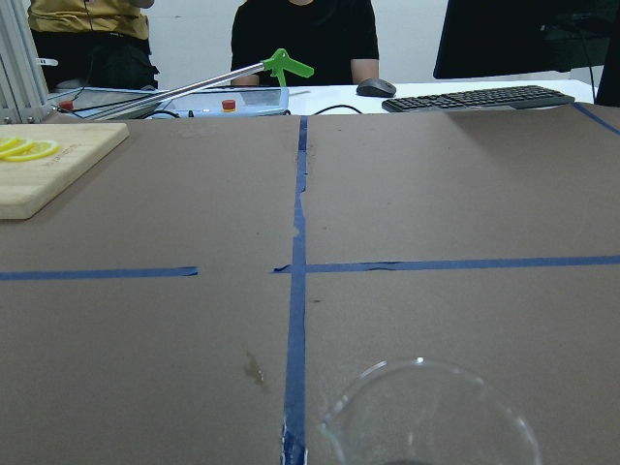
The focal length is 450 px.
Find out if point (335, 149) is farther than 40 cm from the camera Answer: Yes
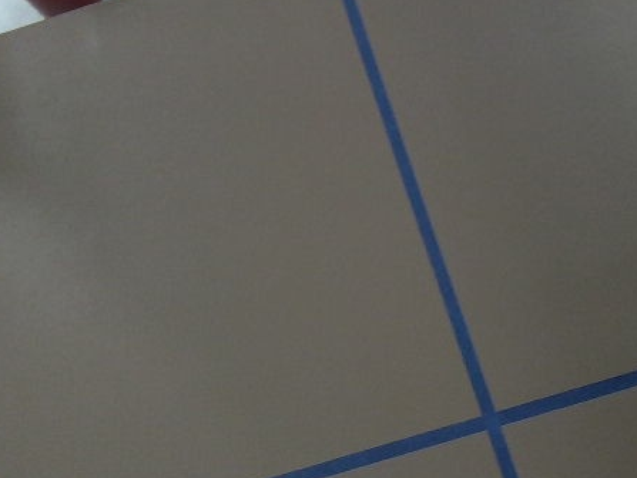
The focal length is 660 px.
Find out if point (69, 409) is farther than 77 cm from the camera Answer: No
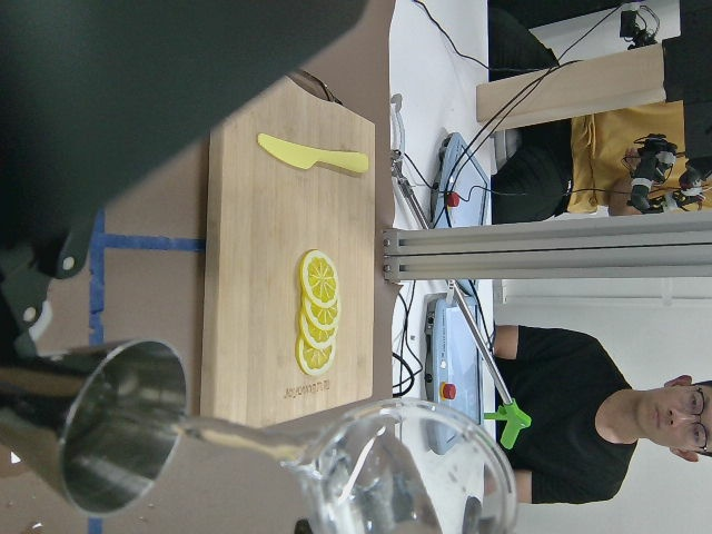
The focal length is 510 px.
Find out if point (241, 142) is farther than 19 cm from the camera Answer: Yes
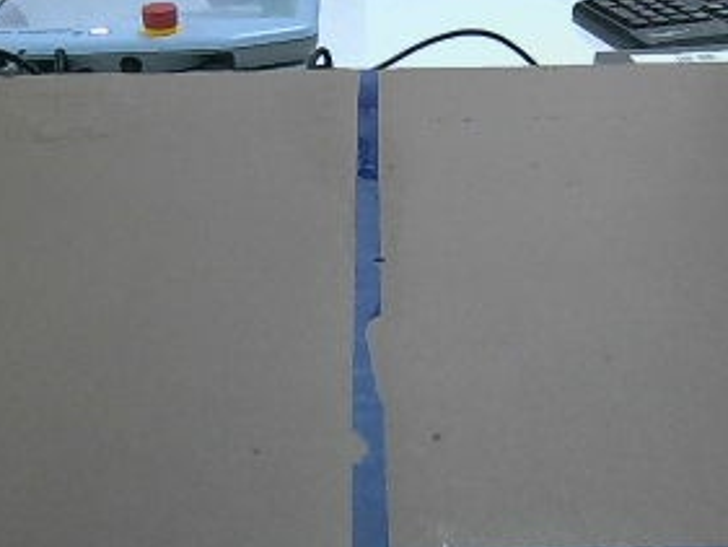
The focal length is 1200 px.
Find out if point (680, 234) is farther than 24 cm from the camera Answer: Yes
